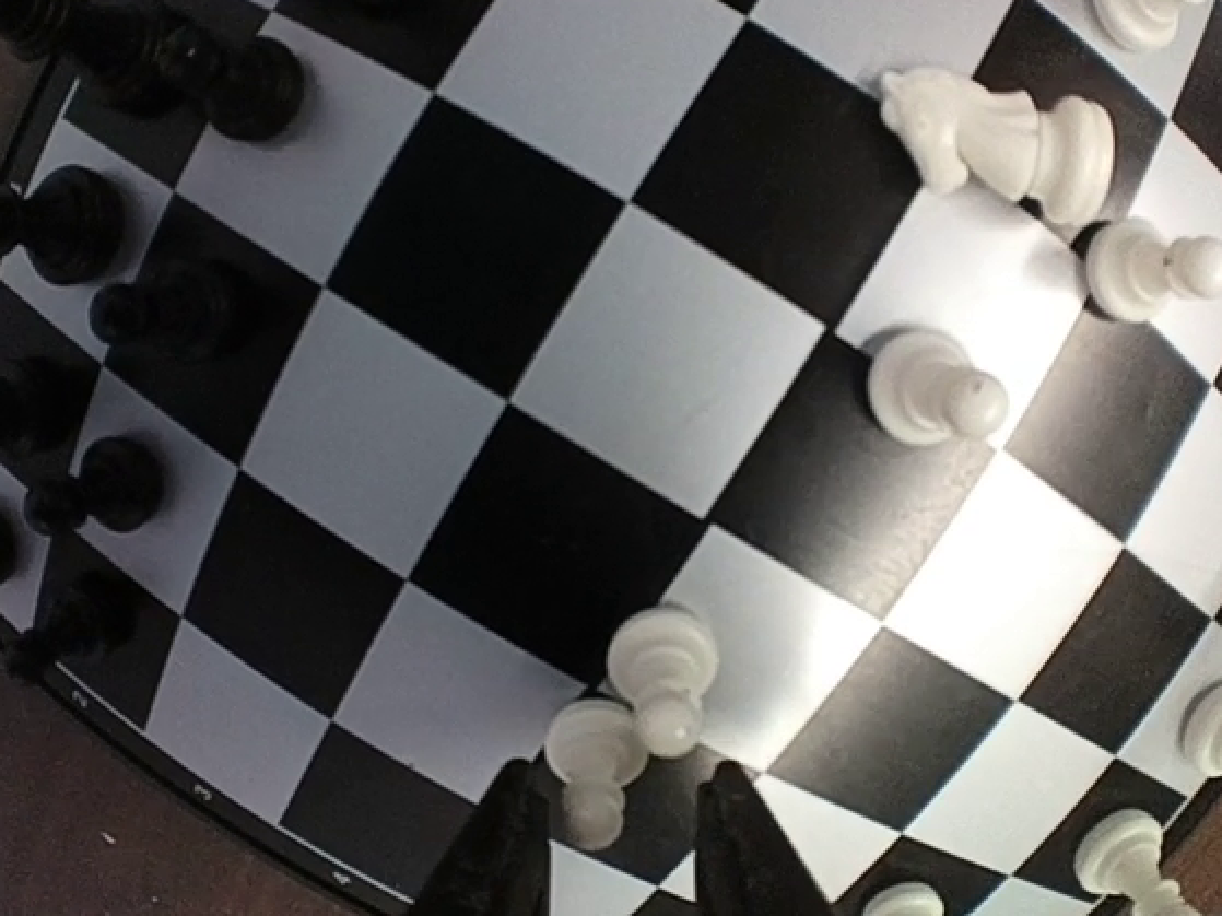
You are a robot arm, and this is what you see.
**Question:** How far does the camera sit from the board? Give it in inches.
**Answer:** 3.8 in.

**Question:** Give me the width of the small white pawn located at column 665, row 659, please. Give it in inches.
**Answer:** 0.6 in.

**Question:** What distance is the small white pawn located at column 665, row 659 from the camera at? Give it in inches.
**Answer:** 3.8 in.

